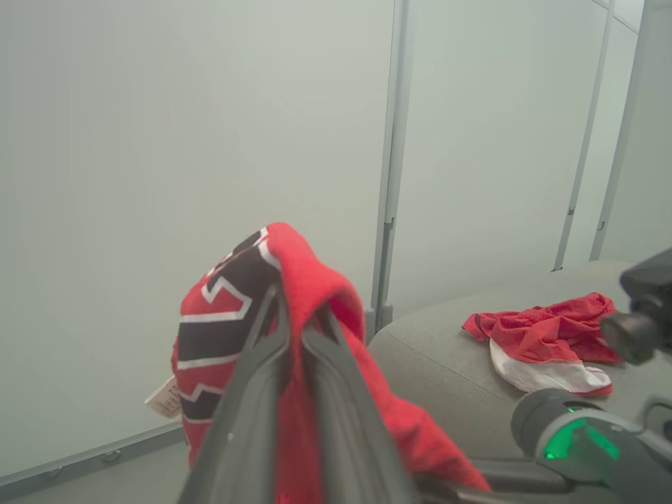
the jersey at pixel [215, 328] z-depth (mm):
109
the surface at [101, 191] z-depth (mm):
534
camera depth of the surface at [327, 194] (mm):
824
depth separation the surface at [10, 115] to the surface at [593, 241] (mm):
974
